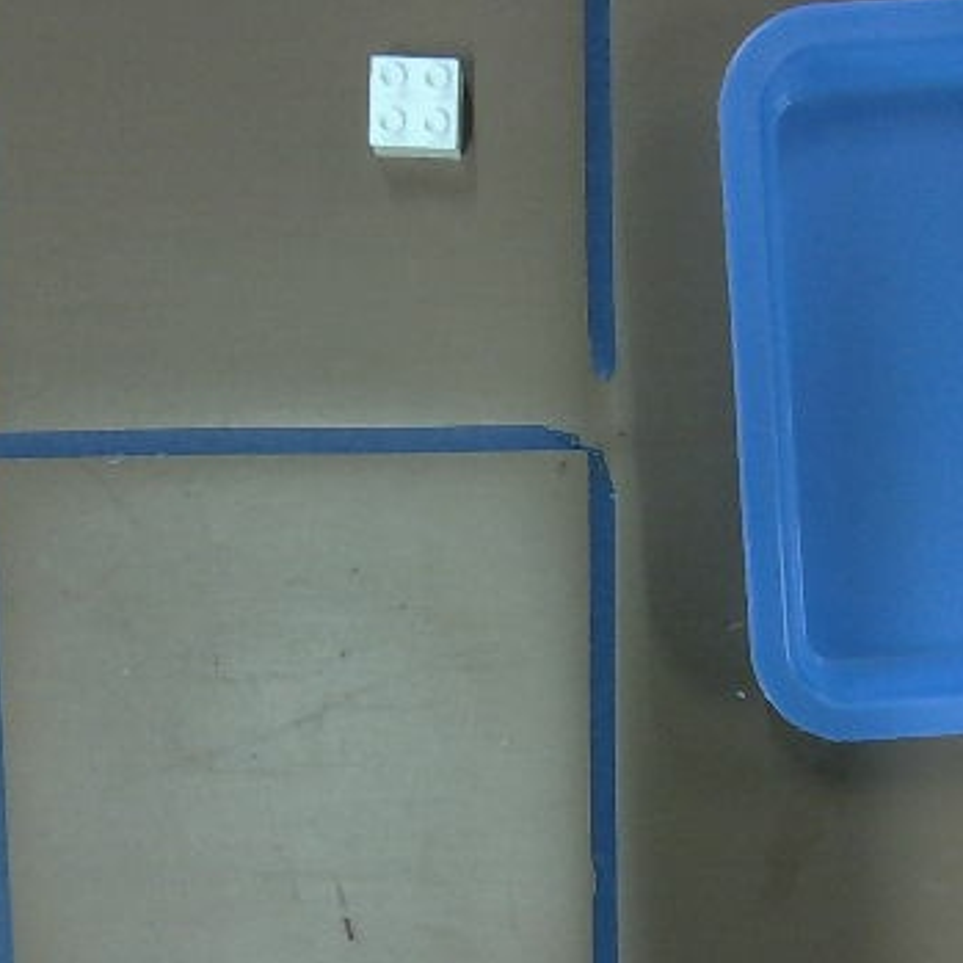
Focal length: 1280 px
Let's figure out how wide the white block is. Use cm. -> about 3 centimetres
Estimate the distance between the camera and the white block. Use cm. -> about 47 centimetres
